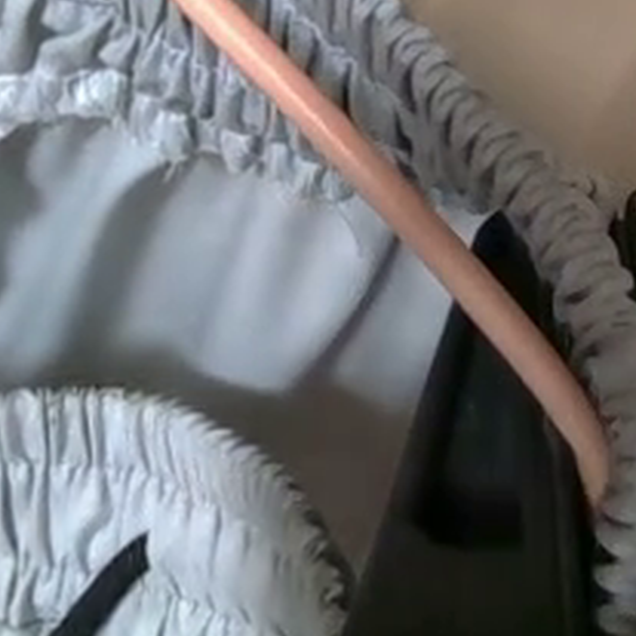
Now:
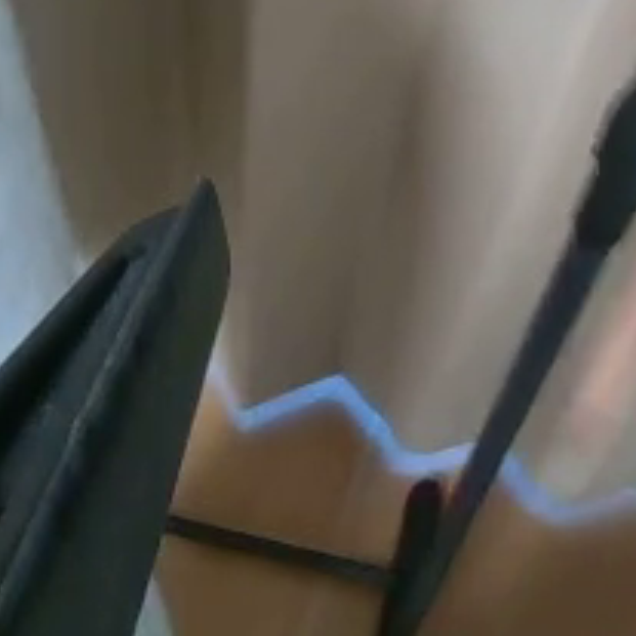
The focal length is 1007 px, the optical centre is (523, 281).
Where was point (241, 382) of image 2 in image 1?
hidden
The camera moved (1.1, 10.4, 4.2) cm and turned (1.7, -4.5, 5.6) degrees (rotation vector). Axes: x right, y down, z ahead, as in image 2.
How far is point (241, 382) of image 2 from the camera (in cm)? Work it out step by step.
In image 1: hidden, so can't triangulate
Depth by eye ≈ 109.5 cm
